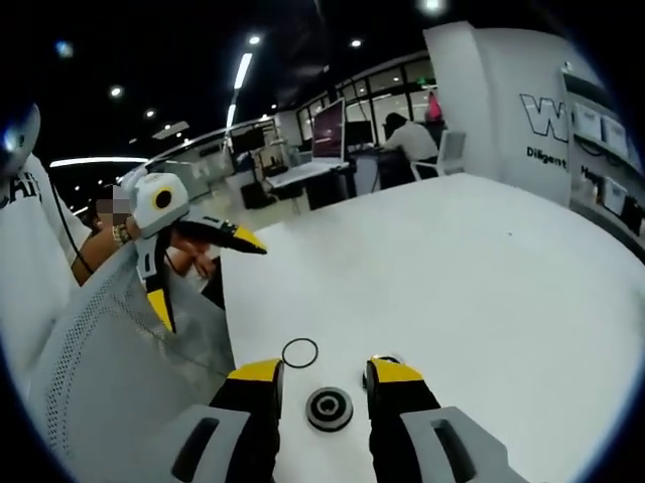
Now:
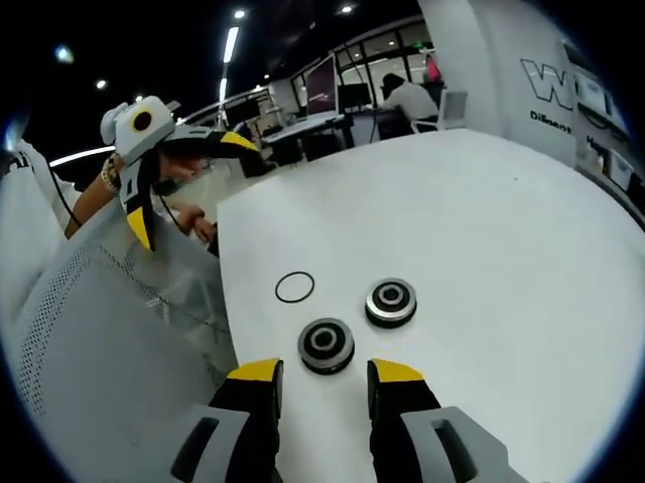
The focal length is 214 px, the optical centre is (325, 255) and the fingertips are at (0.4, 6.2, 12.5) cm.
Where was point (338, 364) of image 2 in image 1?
[339, 425]
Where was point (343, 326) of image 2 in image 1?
[344, 395]
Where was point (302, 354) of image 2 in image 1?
[309, 416]
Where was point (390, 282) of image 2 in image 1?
[388, 357]
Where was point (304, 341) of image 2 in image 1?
[311, 406]
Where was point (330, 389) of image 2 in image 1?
[332, 444]
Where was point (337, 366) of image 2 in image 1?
[338, 426]
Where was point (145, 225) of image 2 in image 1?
[166, 306]
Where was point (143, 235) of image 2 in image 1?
[164, 315]
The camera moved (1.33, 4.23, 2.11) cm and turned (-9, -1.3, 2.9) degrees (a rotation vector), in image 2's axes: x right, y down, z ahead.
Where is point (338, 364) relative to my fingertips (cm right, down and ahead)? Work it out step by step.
Match in image 1: (339, 425)
Lens distortion: too large to triangulate
Depth by eye ≈ 13.6 cm
Right of the camera ≈ 0.9 cm
Down from the camera ≈ 7.7 cm
From the fingertips = (right, down, depth) - fingertips = (0.9, 7.7, 13.6) - (0.4, 6.2, 12.5) = (0.5, 1.5, 1.1) cm
Would closing now pinch that exact spot? maybe
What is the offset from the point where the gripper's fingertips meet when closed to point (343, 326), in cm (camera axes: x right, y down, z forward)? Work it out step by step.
Match in image 1: (344, 395)
Lens distortion: too large to triangulate
Depth by eye ≈ 15.6 cm
Right of the camera ≈ 1.4 cm
Down from the camera ≈ 5.4 cm
From the fingertips = (right, down, depth) - fingertips = (1.4, 5.4, 15.6) - (0.4, 6.2, 12.5) = (1.0, -0.8, 3.1) cm
Would closing now pinch that exact spot? no
